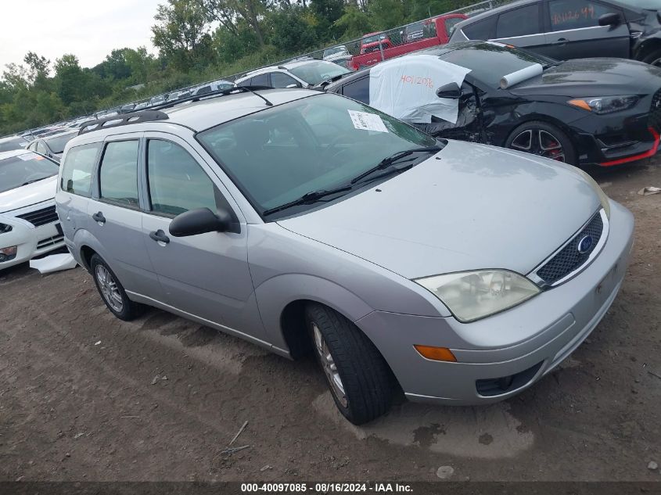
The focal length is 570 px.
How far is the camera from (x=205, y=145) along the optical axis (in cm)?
354

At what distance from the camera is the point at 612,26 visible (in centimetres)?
773

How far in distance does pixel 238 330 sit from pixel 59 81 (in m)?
74.1

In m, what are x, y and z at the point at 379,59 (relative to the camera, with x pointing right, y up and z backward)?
(1.63, 6.20, -18.77)

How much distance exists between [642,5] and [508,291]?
23.2ft

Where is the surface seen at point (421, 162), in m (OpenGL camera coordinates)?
(0.58, 0.54, -3.60)

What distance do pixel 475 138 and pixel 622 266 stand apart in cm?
327

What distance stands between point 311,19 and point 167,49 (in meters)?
18.7

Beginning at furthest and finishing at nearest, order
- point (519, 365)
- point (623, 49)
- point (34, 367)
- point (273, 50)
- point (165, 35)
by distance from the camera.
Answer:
point (165, 35), point (273, 50), point (623, 49), point (34, 367), point (519, 365)

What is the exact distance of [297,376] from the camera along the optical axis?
374cm

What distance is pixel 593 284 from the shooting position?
8.85 ft

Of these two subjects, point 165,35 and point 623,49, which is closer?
point 623,49

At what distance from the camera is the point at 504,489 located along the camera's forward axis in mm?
2473

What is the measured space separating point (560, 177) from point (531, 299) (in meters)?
1.08

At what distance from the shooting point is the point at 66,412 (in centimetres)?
404

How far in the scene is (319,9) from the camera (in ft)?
172

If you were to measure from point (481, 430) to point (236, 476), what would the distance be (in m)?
1.29

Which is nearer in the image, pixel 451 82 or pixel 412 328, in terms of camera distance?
pixel 412 328

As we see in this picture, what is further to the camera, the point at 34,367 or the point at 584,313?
the point at 34,367

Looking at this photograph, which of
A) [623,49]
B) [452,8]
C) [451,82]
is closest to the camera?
[451,82]

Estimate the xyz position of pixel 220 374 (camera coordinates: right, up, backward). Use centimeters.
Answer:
(-78, -90, -401)

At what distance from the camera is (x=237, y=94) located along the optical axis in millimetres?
4520

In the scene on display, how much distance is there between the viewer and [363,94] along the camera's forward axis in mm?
7184
